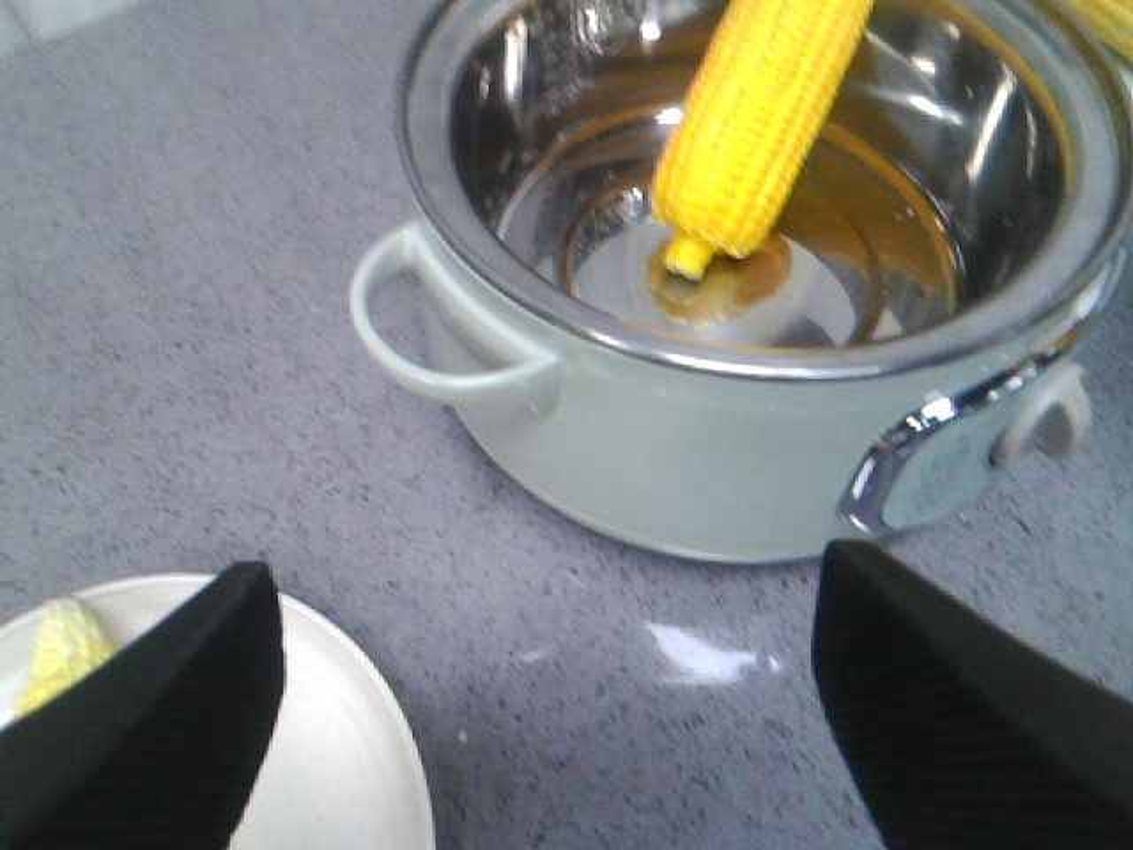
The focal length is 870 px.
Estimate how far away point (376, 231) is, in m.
0.43
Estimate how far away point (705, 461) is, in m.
0.26
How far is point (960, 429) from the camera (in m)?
0.25
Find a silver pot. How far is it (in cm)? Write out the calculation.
Location: (710, 480)
Opposite edges: (353, 282), (1116, 282)
Size in the image = 1116 − 353 = 763 px
Physical size ≈ 21.8 cm
Distance = focal length × physical size ÷ size in the image = 870 × 21.8 ÷ 763 = 24.9 cm
